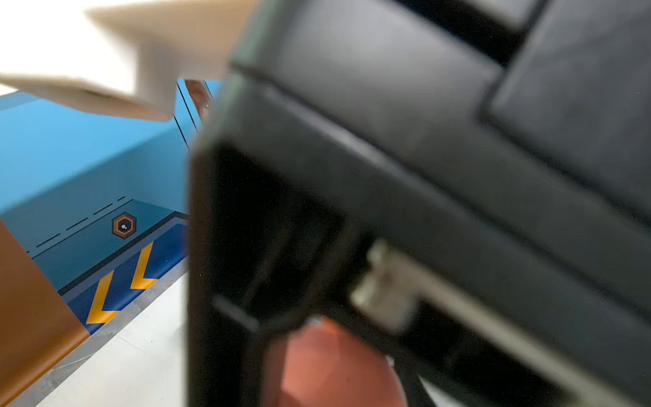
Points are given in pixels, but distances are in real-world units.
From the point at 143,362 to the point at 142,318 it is 3.2 inches.
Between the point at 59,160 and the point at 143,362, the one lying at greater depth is the point at 59,160.
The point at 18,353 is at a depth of 18.7 inches.
